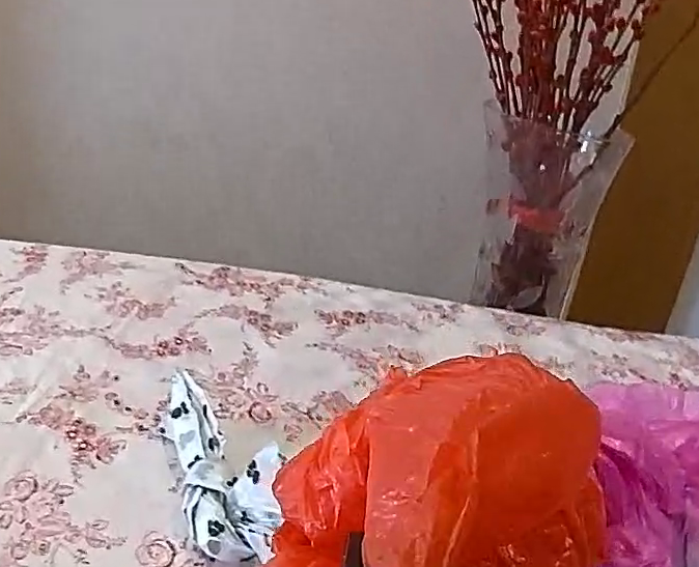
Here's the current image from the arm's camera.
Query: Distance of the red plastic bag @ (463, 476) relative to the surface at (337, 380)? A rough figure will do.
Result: 27 cm.
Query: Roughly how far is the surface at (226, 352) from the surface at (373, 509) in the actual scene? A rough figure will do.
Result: 30 cm.
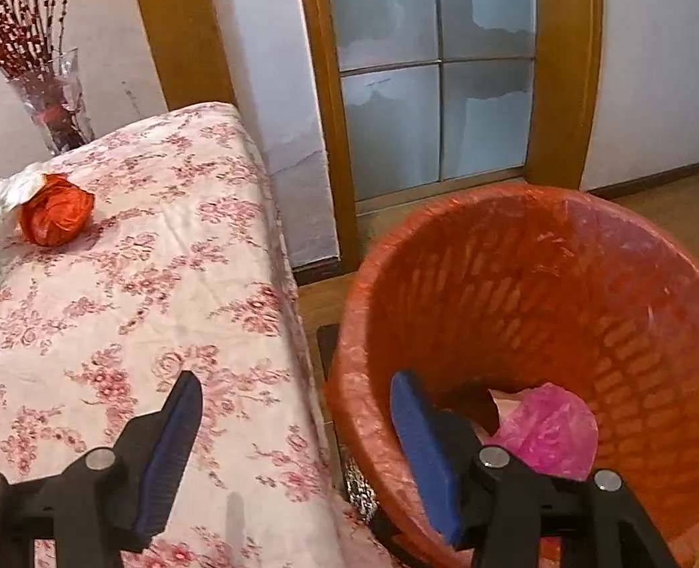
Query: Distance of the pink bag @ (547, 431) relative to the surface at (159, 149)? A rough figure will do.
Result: 49 cm.
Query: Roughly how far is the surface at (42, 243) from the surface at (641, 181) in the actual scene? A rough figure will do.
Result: 224 cm.
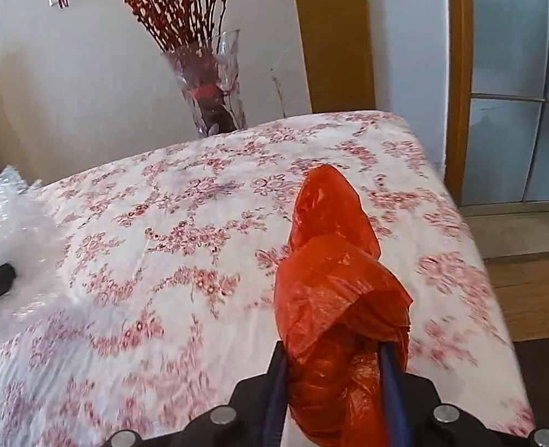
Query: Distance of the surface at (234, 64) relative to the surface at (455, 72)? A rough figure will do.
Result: 56 cm.
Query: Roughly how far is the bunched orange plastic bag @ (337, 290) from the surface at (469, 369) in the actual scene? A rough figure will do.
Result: 10 cm.
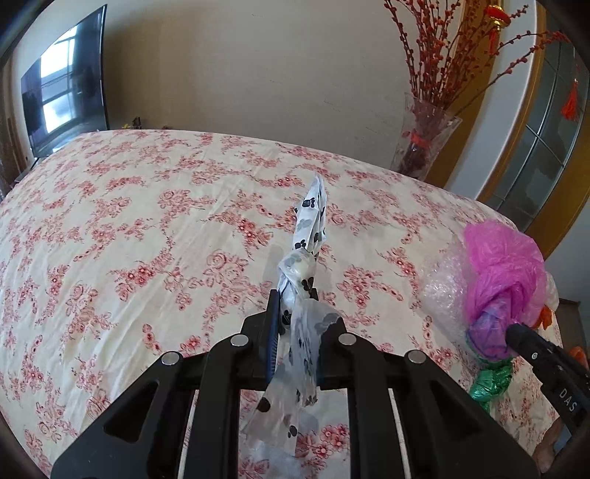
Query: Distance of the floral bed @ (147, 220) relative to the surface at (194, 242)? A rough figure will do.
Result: 7 cm.
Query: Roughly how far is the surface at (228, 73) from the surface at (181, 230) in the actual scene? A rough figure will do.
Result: 71 cm.
